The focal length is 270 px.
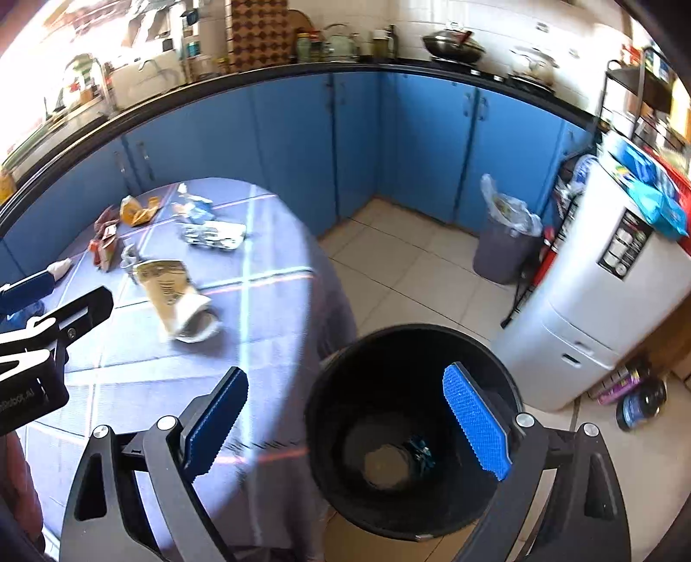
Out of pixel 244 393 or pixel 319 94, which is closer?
pixel 244 393

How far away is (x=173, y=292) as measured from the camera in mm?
198

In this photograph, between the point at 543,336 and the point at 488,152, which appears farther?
the point at 488,152

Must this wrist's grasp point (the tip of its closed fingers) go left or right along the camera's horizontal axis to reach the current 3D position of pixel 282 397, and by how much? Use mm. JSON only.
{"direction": "left", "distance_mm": 44}

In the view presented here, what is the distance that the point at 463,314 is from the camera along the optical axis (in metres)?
0.945

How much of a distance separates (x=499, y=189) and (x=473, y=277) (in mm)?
422

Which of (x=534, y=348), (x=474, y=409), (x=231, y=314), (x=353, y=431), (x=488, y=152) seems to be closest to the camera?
(x=474, y=409)

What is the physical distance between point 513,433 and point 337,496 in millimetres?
186

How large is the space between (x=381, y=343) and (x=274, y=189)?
2.460 feet

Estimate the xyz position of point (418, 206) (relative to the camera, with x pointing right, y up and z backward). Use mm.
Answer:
(386, 458, -1319)

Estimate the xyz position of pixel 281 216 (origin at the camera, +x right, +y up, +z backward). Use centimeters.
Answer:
(-7.6, 9.2, -30.1)

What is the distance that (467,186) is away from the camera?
42.06 inches

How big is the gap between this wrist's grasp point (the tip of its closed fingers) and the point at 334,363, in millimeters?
126

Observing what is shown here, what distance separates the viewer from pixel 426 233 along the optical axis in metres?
1.261

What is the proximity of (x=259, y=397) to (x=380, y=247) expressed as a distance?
1.089 m

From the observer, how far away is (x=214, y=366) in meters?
0.179

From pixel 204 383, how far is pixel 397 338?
0.197 metres

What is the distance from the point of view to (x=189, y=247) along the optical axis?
0.274 meters

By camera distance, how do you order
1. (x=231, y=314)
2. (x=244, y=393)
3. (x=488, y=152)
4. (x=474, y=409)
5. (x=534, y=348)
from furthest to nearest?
(x=488, y=152), (x=534, y=348), (x=231, y=314), (x=244, y=393), (x=474, y=409)

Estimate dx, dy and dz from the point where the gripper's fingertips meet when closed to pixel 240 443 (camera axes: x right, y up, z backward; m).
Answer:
(-0.069, -0.061, -0.014)

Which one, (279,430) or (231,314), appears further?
(231,314)

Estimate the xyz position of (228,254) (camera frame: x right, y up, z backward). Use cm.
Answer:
(-12.4, 4.1, -26.2)

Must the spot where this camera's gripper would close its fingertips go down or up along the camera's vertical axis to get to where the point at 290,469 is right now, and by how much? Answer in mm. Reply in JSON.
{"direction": "down", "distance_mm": 85}

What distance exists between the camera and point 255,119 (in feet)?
2.044

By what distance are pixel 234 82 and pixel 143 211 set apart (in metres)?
0.468

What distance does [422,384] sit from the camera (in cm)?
36.3

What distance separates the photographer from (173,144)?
0.469m
